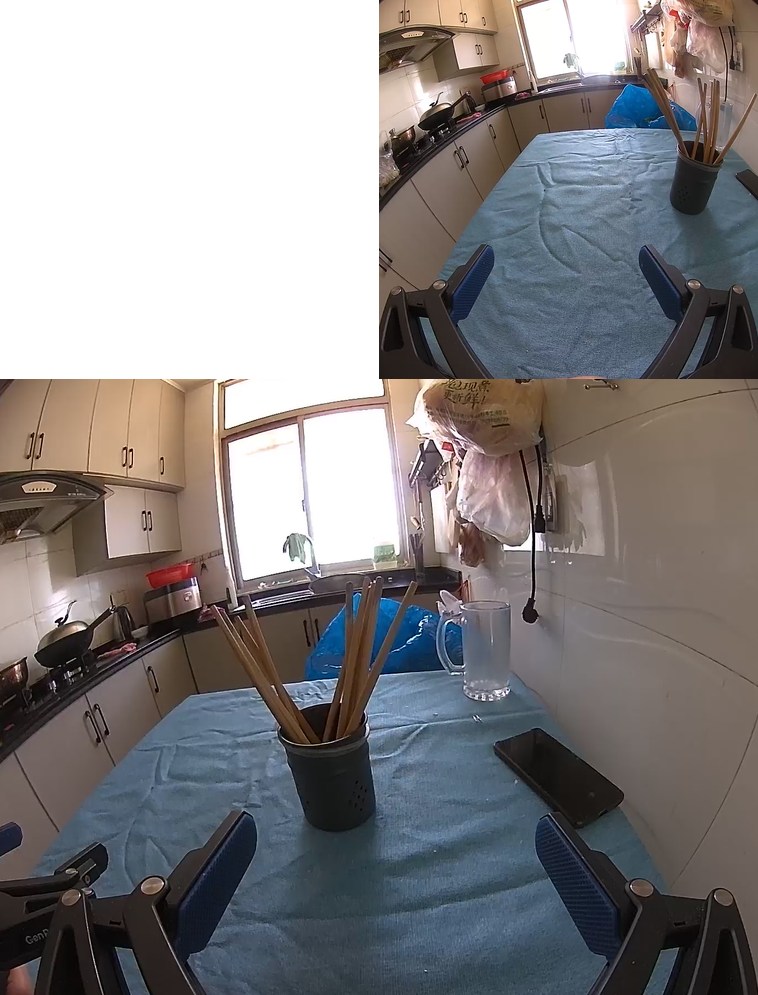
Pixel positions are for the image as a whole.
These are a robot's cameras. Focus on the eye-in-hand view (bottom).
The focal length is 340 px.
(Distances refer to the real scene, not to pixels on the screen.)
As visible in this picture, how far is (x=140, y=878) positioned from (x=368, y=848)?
0.794 ft

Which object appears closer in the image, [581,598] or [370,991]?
[370,991]

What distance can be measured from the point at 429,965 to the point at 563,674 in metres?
0.594

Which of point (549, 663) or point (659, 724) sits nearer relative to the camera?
point (659, 724)

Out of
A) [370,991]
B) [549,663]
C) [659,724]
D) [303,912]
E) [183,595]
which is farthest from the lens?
[183,595]

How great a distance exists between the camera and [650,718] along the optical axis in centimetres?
34.6

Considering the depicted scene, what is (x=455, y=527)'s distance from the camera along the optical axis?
39.32 inches

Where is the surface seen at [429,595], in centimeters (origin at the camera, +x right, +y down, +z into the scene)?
(22.3, -41.6, 149.9)

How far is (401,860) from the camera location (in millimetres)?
261

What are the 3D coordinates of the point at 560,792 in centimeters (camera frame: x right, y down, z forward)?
(18.5, 10.4, 29.6)

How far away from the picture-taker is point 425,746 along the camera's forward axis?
1.380 ft

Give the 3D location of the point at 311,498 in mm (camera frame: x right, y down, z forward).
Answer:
(-440, -1211, 1903)

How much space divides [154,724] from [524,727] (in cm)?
149.6

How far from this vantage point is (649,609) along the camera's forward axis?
331 millimetres

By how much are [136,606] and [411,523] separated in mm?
1801

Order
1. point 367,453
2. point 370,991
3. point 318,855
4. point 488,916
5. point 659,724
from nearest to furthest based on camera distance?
point 370,991
point 488,916
point 318,855
point 659,724
point 367,453

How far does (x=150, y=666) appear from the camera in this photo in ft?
4.241

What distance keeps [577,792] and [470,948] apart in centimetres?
19.5

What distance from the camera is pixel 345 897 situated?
0.753 feet

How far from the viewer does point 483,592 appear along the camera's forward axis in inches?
44.48

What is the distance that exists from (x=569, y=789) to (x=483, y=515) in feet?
2.025

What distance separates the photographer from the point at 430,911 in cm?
20.9

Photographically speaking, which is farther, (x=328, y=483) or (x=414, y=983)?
(x=328, y=483)
